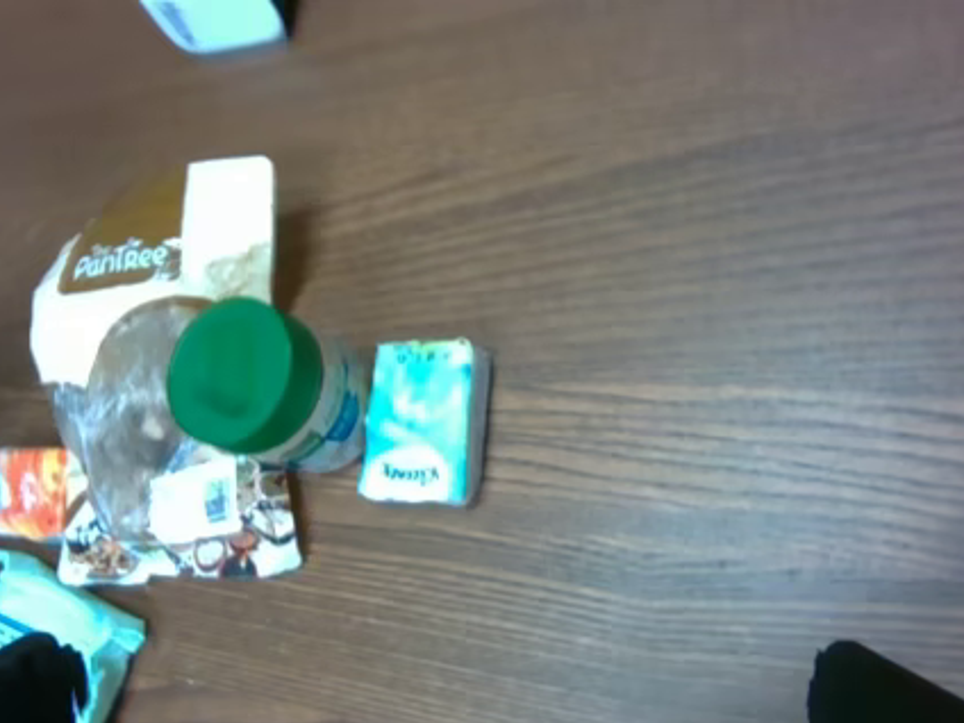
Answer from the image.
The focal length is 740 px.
> Assuming grippers parked at each side edge of the image and the closer one picks things up, will the left gripper pick up the packet at (35, 603)?
yes
> If fog creeps into the image from the bottom edge, which of the white barcode label at (196, 492) or the packet at (35, 603) is swallowed first?
the packet
> Suppose you stand behind the camera facing the same way. Which shoulder, right or left, is the packet at (35, 603) farther from?
right
